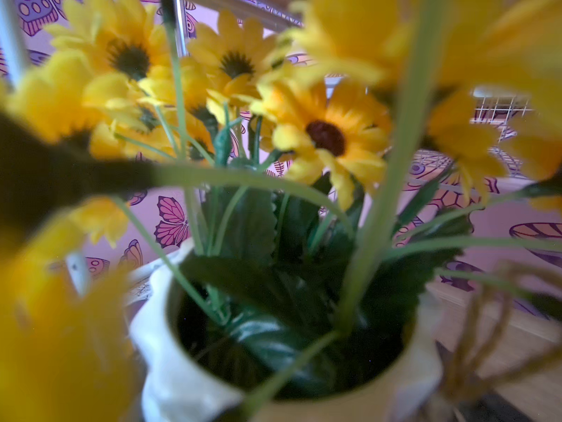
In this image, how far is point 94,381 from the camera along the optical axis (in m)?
0.066

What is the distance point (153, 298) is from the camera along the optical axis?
0.313 feet

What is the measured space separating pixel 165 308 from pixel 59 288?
0.033m

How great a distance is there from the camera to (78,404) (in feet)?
0.201

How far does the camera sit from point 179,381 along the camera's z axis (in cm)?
7.4

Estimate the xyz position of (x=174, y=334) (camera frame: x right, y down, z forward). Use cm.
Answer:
(-3.8, 4.1, 8.6)

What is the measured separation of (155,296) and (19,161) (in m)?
0.061

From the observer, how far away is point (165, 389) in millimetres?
73

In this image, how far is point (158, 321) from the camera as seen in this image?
0.088 m

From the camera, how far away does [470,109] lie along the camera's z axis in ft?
0.260

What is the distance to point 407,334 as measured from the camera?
0.092 m

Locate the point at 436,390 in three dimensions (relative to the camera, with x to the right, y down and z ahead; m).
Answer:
(0.050, 0.053, 0.075)

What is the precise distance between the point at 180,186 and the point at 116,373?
5.3cm

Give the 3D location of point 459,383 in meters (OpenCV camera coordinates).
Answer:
(0.052, 0.047, 0.067)

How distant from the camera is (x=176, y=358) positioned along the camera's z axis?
79 millimetres
